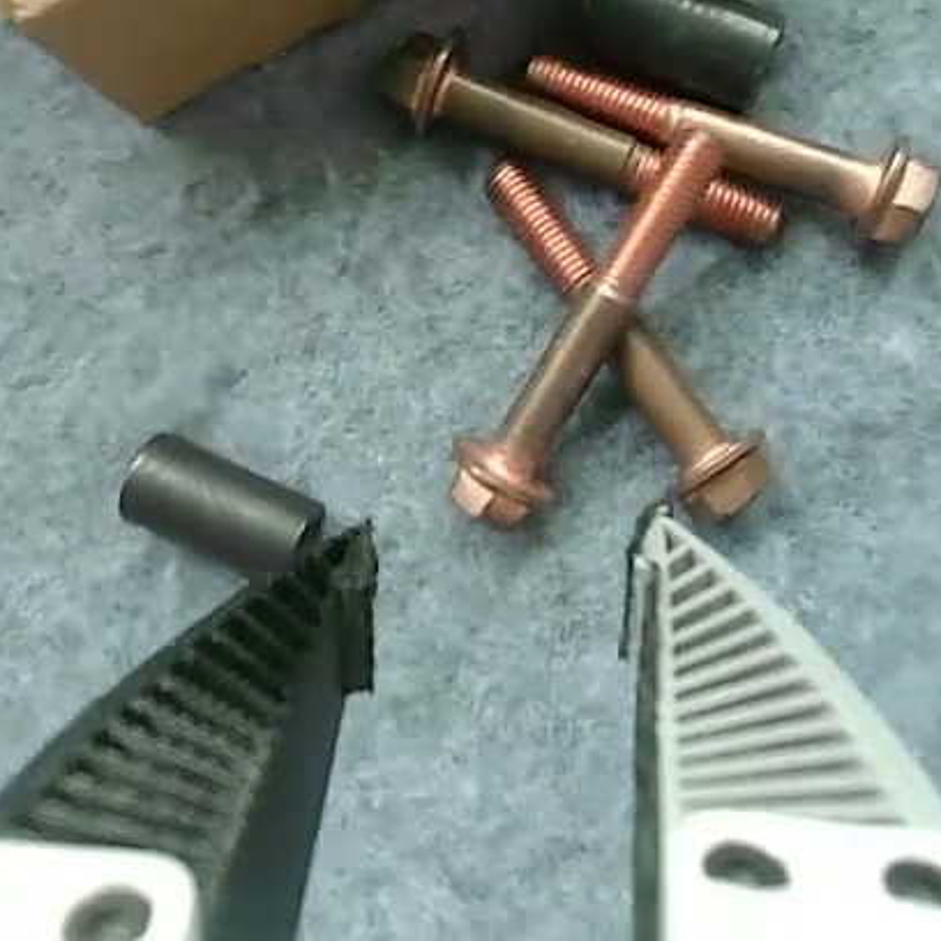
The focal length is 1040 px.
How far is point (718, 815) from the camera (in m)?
0.078
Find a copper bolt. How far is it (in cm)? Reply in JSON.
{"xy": [886, 197], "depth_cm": 17.3}
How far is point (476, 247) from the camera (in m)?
0.197
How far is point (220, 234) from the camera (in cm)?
20.3
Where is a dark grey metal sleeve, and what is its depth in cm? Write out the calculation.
Pixel: (199, 501)
Edge pixels: (201, 550), (241, 467)
Span in the image = √((241 - 201)² + (550 - 467)²) = 92 px
Actual span ≈ 1.6 cm
Distance from the camera = focal length · actual span / span in the image = 1040 · 1.6 / 92 = 18.1 cm
